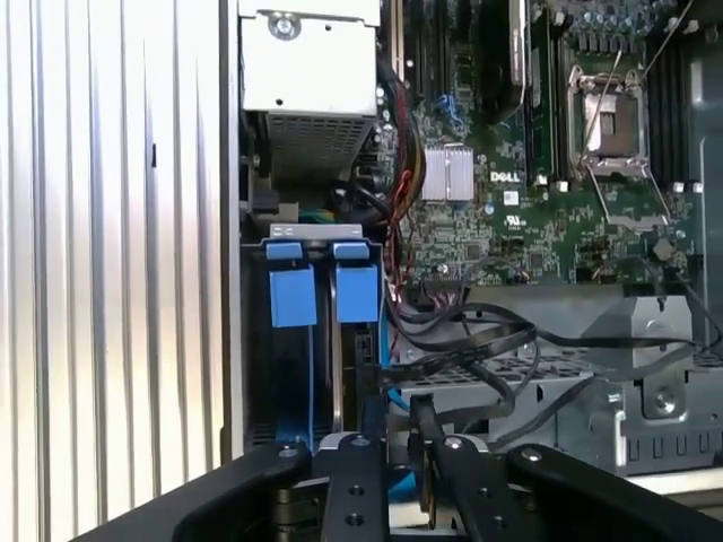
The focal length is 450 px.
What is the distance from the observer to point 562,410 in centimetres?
28.9

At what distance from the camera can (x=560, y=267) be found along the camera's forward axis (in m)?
0.388

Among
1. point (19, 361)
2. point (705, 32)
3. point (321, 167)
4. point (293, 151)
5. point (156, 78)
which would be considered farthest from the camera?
point (705, 32)

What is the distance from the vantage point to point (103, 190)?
0.335 metres

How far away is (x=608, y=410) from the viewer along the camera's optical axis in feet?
0.793

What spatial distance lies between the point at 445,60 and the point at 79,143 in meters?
0.295

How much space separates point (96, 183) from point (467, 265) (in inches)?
11.65

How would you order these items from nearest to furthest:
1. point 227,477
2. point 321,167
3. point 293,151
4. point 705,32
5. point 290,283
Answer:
1. point 227,477
2. point 290,283
3. point 293,151
4. point 321,167
5. point 705,32

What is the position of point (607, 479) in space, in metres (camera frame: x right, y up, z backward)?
(0.050, -0.041, -0.091)

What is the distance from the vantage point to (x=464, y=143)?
1.215 ft

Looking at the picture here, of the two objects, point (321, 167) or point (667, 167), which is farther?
point (667, 167)

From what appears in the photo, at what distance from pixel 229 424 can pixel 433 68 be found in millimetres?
314

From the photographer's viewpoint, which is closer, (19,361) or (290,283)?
(290,283)

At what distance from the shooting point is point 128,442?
33.2 centimetres

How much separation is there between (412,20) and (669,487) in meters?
0.363

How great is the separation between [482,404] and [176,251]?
0.250 metres

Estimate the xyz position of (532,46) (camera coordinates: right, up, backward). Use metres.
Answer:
(0.143, 0.191, -0.368)

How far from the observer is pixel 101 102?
337mm

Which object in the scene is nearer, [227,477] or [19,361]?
[227,477]

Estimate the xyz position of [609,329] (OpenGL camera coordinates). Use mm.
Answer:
(182, -38, -326)

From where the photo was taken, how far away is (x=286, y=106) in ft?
0.666

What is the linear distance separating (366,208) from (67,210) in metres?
0.224

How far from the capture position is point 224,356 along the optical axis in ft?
0.640
